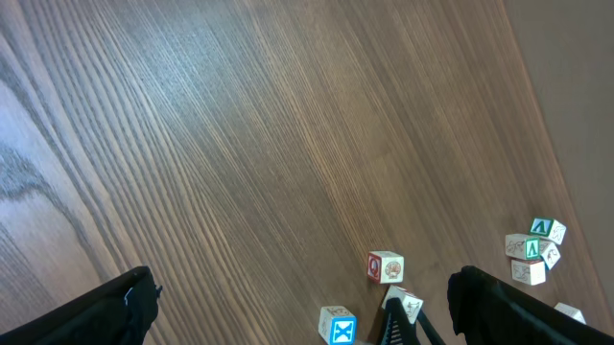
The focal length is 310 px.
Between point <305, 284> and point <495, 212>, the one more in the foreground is point <305, 284>.
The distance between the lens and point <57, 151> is 271 mm.
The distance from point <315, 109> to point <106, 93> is 207 mm.
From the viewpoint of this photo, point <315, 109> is 355 mm away.
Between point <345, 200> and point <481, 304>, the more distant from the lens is point <345, 200>.
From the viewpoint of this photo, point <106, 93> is 284 mm away.
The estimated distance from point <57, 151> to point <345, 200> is 287 mm.
